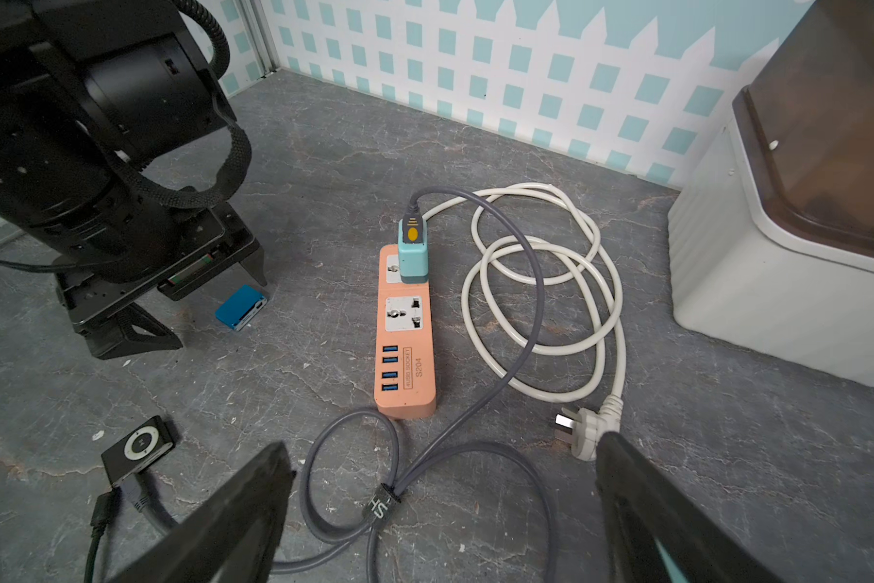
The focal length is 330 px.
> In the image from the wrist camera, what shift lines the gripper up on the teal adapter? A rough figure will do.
Go 0.02 m left and 0.01 m up.
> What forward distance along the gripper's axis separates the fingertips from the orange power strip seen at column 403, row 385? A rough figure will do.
Estimated 0.14 m.
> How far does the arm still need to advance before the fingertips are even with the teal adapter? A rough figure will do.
The teal adapter is 0.19 m ahead.
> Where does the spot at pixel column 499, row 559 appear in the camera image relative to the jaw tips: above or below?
The spot at pixel column 499, row 559 appears below the jaw tips in the camera image.
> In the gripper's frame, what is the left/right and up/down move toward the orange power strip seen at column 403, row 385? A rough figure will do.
It's 0.03 m left and 0.10 m down in the gripper's frame.
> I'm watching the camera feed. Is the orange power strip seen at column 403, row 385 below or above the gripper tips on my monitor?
In the 2D image, the orange power strip seen at column 403, row 385 is above the gripper tips.
